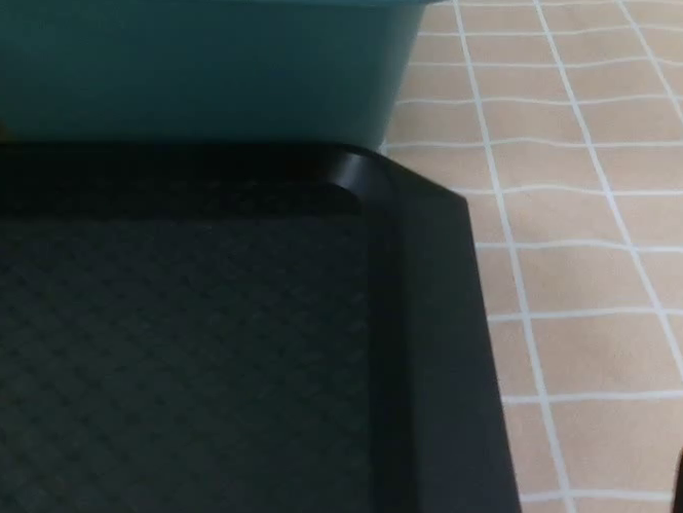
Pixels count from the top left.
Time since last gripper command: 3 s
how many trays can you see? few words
one tray
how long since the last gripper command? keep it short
3 s
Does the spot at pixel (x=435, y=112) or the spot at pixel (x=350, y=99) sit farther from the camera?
the spot at pixel (x=435, y=112)
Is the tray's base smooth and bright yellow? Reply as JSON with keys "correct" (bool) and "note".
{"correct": false, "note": "The tray is black and its base is textured."}
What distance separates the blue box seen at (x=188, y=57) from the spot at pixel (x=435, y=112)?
around 13.5 centimeters
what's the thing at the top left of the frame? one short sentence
It's a teal plastic bin or tub.
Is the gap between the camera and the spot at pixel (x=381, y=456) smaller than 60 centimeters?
yes
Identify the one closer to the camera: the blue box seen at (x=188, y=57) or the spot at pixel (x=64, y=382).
the spot at pixel (x=64, y=382)
